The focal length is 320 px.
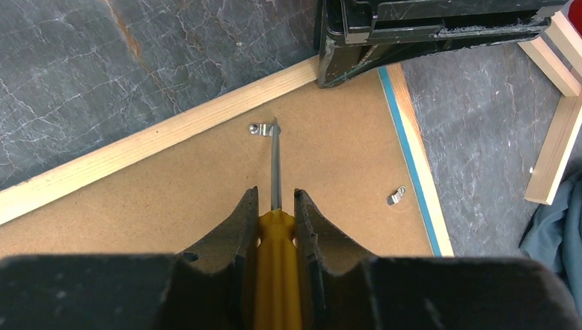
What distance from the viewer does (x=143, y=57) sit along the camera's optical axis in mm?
188

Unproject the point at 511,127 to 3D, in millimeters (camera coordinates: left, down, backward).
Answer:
(-237, -40, -352)

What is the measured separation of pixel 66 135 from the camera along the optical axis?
175mm

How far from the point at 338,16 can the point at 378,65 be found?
6.0 cm

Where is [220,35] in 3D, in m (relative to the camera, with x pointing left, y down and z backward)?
(0.046, -0.084, -0.206)

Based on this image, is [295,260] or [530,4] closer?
[295,260]

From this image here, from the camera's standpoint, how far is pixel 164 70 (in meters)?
0.19

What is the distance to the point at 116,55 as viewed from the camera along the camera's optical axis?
0.596 feet

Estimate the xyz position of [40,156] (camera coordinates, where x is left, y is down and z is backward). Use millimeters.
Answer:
(136, -4, -170)

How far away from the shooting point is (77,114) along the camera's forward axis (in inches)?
6.93

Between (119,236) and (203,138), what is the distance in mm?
76

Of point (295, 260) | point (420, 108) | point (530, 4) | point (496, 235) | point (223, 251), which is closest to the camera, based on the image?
point (223, 251)

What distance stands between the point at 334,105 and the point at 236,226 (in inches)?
6.35

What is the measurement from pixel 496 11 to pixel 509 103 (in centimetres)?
26.1

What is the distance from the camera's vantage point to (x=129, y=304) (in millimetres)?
30

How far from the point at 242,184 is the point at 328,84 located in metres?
0.09

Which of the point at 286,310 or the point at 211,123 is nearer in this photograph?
the point at 286,310

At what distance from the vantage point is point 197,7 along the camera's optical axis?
198mm

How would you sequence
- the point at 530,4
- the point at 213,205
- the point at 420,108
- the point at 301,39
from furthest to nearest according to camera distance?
the point at 420,108, the point at 301,39, the point at 213,205, the point at 530,4

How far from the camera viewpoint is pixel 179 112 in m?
0.20

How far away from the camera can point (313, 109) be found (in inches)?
9.10

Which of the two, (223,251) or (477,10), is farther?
(477,10)

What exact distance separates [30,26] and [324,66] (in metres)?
0.16
